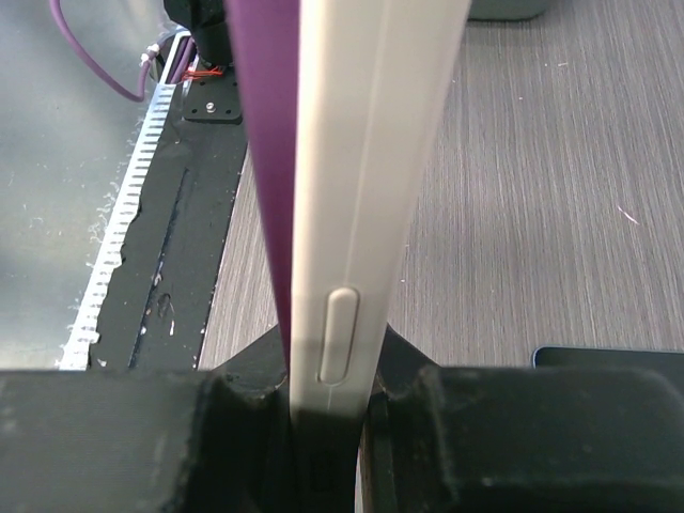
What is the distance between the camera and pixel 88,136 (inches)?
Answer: 18.6 inches
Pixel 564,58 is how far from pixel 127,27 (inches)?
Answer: 21.1 inches
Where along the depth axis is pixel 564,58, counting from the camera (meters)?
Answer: 0.453 meters
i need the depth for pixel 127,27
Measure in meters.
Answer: 0.540 meters
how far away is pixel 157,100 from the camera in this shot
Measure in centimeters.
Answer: 48.4 centimeters
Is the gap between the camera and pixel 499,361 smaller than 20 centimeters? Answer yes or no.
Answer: no
